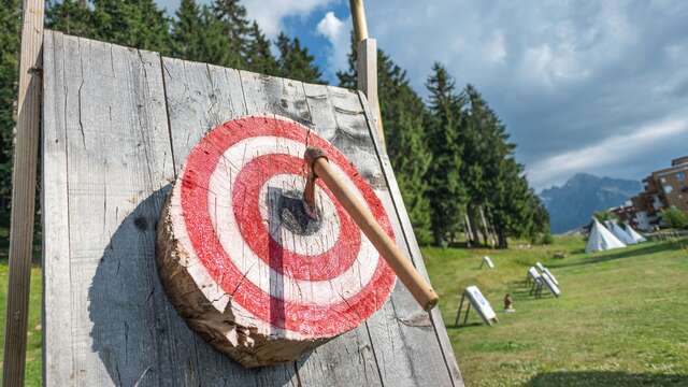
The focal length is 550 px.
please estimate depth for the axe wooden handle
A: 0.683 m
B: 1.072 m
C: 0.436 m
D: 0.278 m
B
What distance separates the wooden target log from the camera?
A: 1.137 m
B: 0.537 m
A
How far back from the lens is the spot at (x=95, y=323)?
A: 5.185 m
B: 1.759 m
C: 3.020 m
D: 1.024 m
D
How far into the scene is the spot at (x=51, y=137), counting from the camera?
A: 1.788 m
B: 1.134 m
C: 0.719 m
B
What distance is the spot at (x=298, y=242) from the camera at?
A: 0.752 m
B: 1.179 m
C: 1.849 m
B
